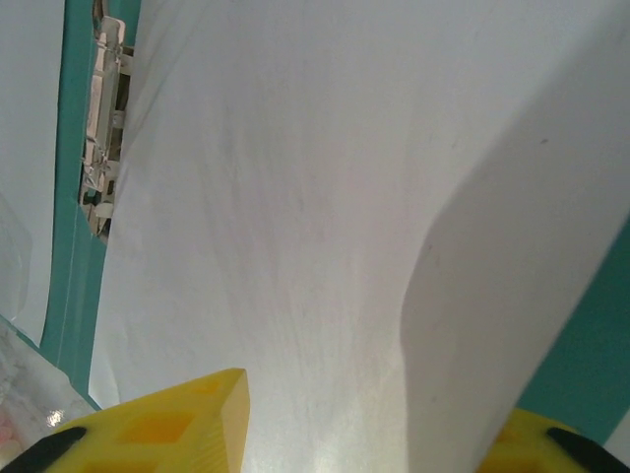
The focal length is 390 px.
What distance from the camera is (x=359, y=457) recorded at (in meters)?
0.151

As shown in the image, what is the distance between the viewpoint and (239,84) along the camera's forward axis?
0.150 metres

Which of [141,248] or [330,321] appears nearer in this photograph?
[330,321]

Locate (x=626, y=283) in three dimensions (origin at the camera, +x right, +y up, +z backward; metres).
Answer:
(0.084, -0.012, -0.103)

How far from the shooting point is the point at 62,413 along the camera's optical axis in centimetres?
26.2

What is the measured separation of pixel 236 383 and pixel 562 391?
0.317 feet

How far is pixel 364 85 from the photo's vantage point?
128 mm

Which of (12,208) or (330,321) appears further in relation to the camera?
(12,208)

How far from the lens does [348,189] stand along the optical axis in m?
0.136

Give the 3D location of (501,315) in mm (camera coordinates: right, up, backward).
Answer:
(58, -23, -119)

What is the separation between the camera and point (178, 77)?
0.164m

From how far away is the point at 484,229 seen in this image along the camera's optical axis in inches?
4.62

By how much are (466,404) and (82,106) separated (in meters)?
0.219

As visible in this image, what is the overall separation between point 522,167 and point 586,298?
41 millimetres

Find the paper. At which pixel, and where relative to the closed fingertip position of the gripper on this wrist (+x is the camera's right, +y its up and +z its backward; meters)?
[296,196], offset (-0.007, 0.052, -0.053)

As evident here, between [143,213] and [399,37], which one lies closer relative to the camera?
[399,37]

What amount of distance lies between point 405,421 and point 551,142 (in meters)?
0.084

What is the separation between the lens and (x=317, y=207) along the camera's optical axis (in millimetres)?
143
